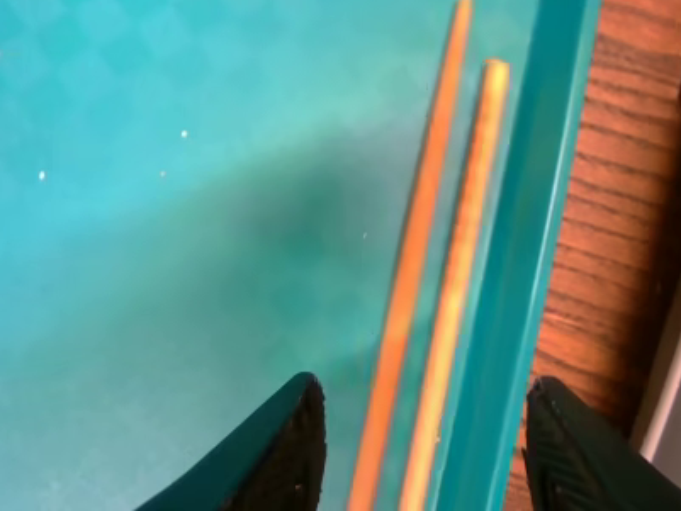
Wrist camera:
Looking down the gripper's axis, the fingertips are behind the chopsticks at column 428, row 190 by 9 cm.
